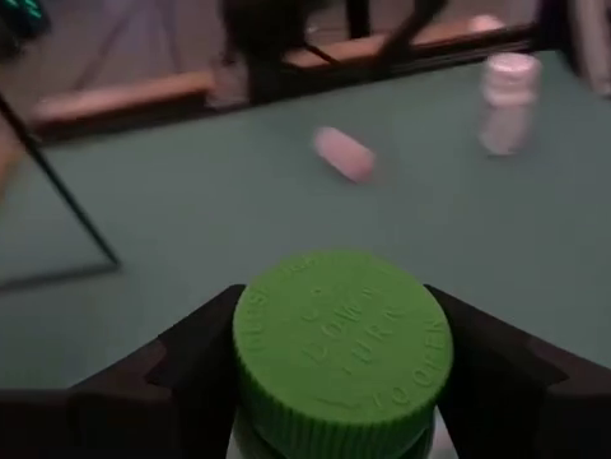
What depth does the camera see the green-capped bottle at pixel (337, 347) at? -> ~0.076 metres
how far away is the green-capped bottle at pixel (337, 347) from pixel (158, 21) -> ~4.038 metres
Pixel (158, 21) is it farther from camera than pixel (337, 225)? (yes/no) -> yes
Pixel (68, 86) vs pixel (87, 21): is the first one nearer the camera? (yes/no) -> yes
